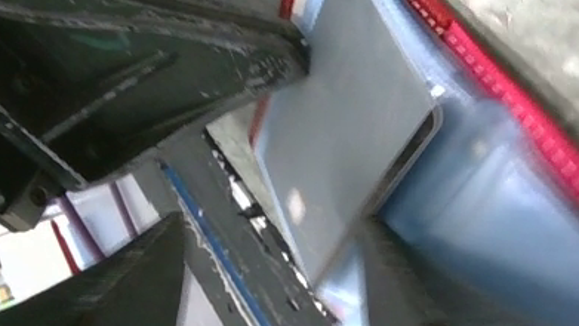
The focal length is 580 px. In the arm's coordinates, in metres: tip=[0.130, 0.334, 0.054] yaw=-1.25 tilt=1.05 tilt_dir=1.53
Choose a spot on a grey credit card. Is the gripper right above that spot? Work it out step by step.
Grey credit card: pixel (339, 135)
Going straight down, the gripper lands at: (353, 196)
Error right in the picture ≈ -0.009 m
Error up in the picture ≈ 0.015 m
Picture right, in the arm's axes = (cos(yaw), sin(yaw)) = (cos(-1.25), sin(-1.25)) = (0.315, -0.949)
Picture up, in the arm's axes = (-sin(yaw), cos(yaw)) = (0.949, 0.315)
Move = error right · picture right + error up · picture up = -0.009 · (0.315, -0.949) + 0.015 · (0.949, 0.315) = (0.011, 0.013) m
Goal = tip + move = (0.130, 0.334) + (0.011, 0.013) = (0.141, 0.347) m
Distance to move = √(0.011² + 0.013²) = 0.017 m
Lined up (within 0.02 m)? 0.017 < 0.02, so yes
